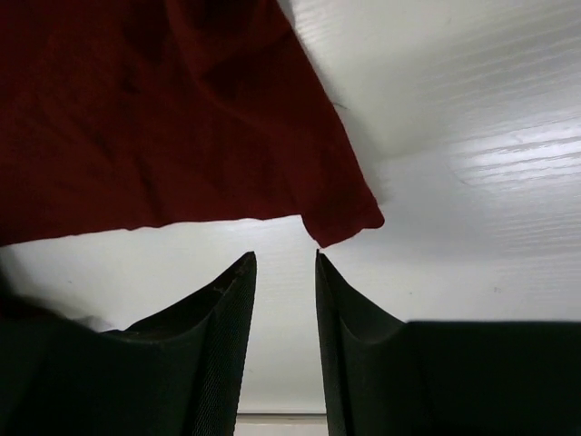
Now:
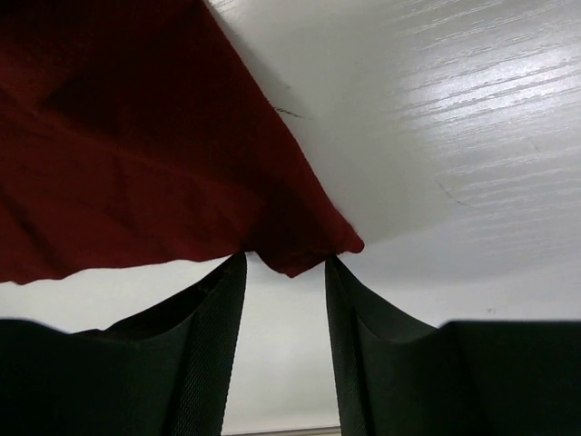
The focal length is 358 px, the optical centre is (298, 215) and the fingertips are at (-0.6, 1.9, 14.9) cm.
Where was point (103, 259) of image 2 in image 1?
[194, 214]
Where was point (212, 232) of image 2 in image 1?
[277, 195]
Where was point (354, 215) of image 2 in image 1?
[381, 189]
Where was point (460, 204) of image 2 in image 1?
[462, 185]
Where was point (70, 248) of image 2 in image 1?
[173, 202]
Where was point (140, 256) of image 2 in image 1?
[221, 213]
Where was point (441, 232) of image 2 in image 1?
[448, 209]
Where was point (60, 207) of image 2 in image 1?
[173, 169]
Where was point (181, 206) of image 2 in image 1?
[257, 173]
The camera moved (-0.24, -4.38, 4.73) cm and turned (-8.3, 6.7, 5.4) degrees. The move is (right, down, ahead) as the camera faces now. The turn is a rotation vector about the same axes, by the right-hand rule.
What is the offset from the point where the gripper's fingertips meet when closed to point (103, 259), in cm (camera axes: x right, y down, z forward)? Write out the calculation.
Same point in image 1: (194, 214)
Lens distortion: small
With the camera's turn undone = (194, 214) rotated by (8.3, -6.7, -5.4) degrees = (143, 173)
Parallax in y = 173 − 259 = -86 px
Pixels from centre = 173 − 215 = -42 px
Depth = (focal length × move down − pixels from centre × move ahead) ÷ parallax = (358 × (-4.38) − (-42) × 4.73) ÷ (-86) = (-1568.04 − (-198.66)) ÷ (-86) = -1369.38 ÷ (-86) = 15.9 cm
Right of the camera = (x − centre x) × depth ÷ focal length = (103 − 298) × 15.9 ÷ 358 = -8.7 cm
Down from the camera = (y − centre y) × depth ÷ focal length = (259 − 215) × 15.9 ÷ 358 = 2.0 cm
From the fingertips = (right, down, depth) − fingertips = (-8.7, 2.0, 15.9) − (-0.6, 1.9, 14.9) = (-8.1, 0.1, 1.0) cm
Between the fingers? no
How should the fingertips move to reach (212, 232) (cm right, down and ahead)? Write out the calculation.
Same point in image 1: (277, 195)
Lens distortion: small
With the camera's turn undone = (277, 195) rotated by (8.3, -6.7, -5.4) degrees = (229, 146)
Parallax in y = 146 − 232 = -86 px
Pixels from centre = 146 − 215 = -69 px
Depth = (focal length × move down − pixels from centre × move ahead) ÷ parallax = (358 × (-4.38) − (-69) × 4.73) ÷ (-86) = (-1568.04 − (-326.37)) ÷ (-86) = -1241.67 ÷ (-86) = 14.4 cm
Right of the camera = (x − centre x) × depth ÷ focal length = (212 − 298) × 14.4 ÷ 358 = -3.5 cm
Down from the camera = (y − centre y) × depth ÷ focal length = (232 − 215) × 14.4 ÷ 358 = 0.7 cm
From the fingertips = (right, down, depth) − fingertips = (-3.5, 0.7, 14.4) − (-0.6, 1.9, 14.9) = (-2.9, -1.2, -0.5) cm
Between the fingers? maybe
